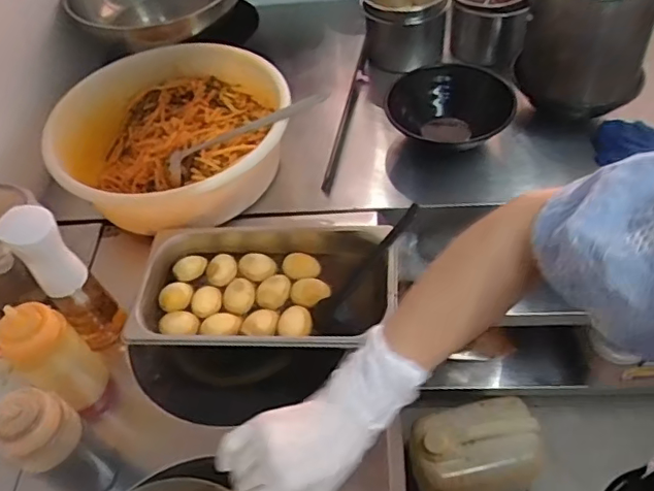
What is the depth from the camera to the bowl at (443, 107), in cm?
89.9
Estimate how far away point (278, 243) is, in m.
0.707
